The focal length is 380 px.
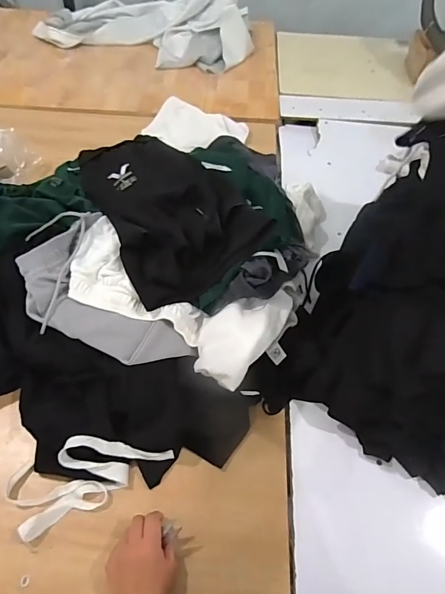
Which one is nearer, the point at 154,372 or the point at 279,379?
the point at 154,372

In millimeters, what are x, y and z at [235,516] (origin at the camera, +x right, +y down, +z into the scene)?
(18, 312, 530)

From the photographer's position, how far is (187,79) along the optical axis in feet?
4.247

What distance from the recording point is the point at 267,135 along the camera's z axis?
1.109m

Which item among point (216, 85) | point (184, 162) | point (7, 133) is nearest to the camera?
point (184, 162)

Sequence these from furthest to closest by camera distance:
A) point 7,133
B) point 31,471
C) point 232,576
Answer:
point 7,133, point 31,471, point 232,576

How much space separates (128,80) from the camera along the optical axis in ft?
4.181

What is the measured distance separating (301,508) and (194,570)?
0.548 ft

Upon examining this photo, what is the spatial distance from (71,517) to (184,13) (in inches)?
66.30

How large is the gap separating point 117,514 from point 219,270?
15.09 inches

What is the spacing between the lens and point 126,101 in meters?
1.207

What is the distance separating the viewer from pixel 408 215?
0.540 m

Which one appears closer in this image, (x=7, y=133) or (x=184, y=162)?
(x=184, y=162)

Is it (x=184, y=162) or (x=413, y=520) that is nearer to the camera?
(x=413, y=520)

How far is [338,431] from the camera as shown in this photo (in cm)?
60.3

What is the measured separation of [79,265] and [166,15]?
53.67 inches

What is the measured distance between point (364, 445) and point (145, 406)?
341 mm

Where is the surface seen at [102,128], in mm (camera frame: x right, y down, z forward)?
(-355, -496, 1114)

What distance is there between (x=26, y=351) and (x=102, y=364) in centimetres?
14.3

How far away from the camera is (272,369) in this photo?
629 mm

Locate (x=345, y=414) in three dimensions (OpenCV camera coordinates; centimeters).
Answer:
(18.7, 18.0, 58.5)

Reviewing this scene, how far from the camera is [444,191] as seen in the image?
0.516 metres

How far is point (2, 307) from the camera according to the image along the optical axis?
608 millimetres
